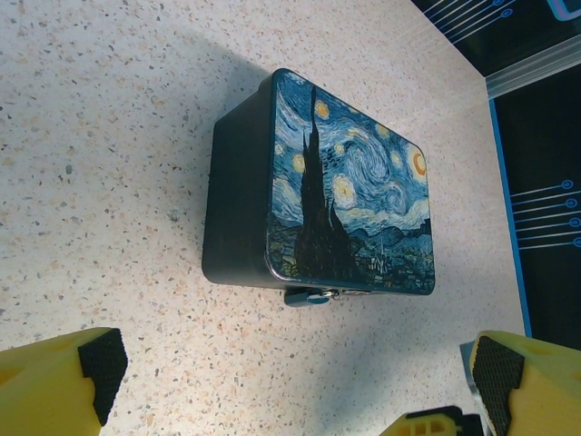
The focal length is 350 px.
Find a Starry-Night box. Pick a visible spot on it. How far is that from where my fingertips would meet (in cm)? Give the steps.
Where the fingertips would meet: pixel (295, 347), depth ≈ 9.3 cm
Starry-Night box: pixel (318, 213), depth ≈ 20.9 cm
Forward = object depth - fingertip depth = 20.9 - 9.3 = 11.6 cm
Right of the fingertips ≈ 1.5 cm
Down from the fingertips ≈ -3.6 cm
Straight-line distance = √(forward² + right² + down²) = √(11.6² + 1.5² + (-3.6)²) = 12.2 cm
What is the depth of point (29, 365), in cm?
6.9
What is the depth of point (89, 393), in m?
0.080
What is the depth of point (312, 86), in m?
0.227
